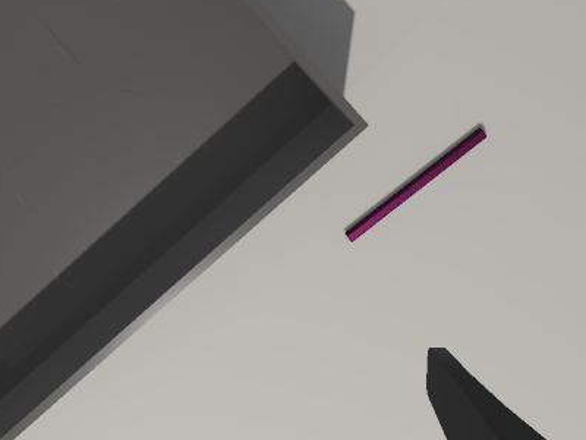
(1) How far would the fingers have to move in a straight line to touch the driver bit?
Solution: 17.9 cm.
(2) Side of the bin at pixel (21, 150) with respect to the end effector: left or right?
Solution: Left.
(3) Fingertips: closer than 10 cm to the spot at pixel (301, 339)? (yes/no)
Solution: No.
(4) my fingertips and the spot at pixel (113, 418): how far apart?
Solution: 19.3 cm.
(5) In the gripper frame, how far must I translate up or down so I'm aligned with the bin?
Solution: 1.5 cm up.
